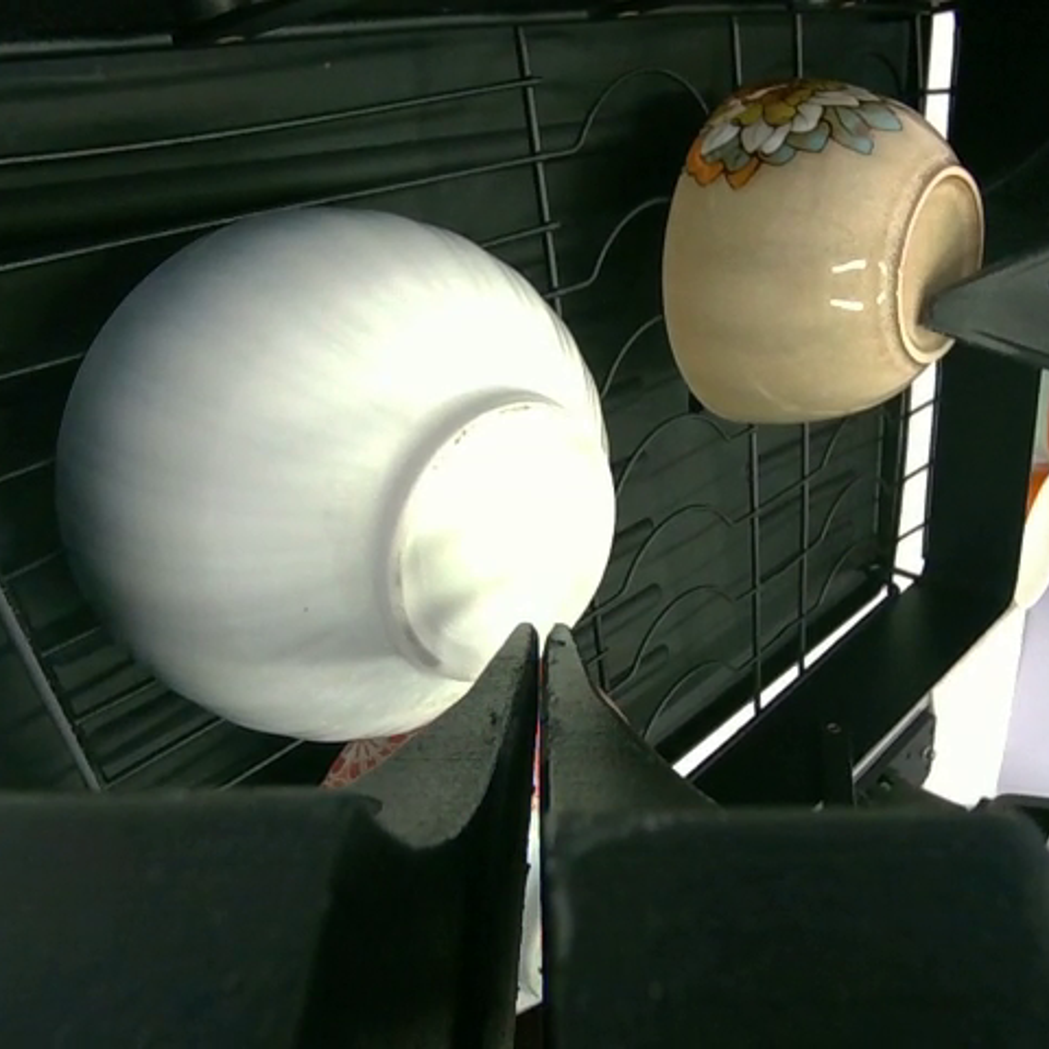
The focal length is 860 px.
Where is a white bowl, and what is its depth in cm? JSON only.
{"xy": [335, 460], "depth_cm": 14.1}
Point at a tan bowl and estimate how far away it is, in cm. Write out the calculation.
Pixel: (824, 213)
Edges: (822, 81), (822, 418)
Size in pixels = 418 - 81 = 337 px
Actual size ~ 10.1 cm
Distance = focal length * actual size / size in pixels = 860 * 10.1 / 337 = 25.8 cm
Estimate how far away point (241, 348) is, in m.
0.142
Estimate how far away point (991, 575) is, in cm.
44.5
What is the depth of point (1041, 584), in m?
0.689
